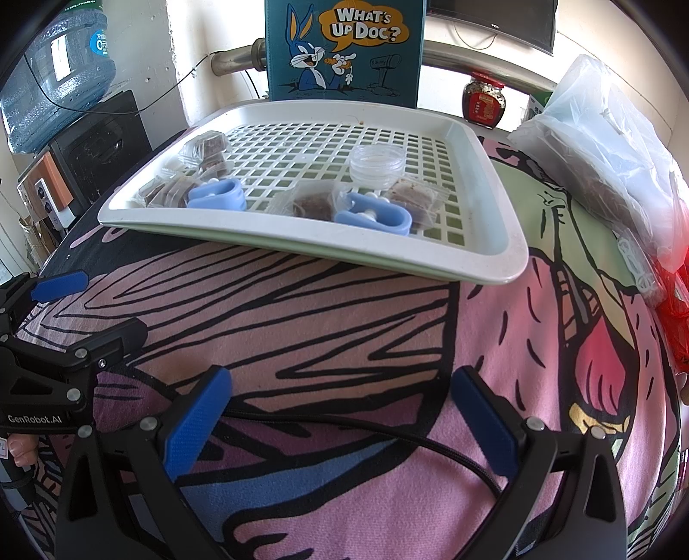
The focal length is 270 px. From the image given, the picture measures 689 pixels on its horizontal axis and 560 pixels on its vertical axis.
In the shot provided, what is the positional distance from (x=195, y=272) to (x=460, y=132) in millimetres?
284

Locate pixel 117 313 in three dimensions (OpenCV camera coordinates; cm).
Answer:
(-15.2, 1.5, 13.1)

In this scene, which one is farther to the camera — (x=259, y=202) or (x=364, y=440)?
(x=259, y=202)

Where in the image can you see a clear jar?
(378, 163)

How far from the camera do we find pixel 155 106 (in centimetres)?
33.3

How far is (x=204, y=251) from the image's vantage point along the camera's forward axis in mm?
162

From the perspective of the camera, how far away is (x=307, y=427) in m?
0.100

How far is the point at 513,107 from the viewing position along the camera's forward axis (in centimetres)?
34.0

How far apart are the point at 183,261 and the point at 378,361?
0.459 ft

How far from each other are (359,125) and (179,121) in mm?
388

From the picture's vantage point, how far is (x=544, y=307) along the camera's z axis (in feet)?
0.434

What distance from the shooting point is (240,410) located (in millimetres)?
103

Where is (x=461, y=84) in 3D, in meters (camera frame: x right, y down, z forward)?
(0.268, -0.462, 0.410)

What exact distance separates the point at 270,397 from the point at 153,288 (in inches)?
4.37

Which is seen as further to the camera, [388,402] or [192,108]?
[192,108]

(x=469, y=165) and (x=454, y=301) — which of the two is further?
(x=469, y=165)

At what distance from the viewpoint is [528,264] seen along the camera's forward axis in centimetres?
15.3

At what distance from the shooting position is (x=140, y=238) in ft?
0.573
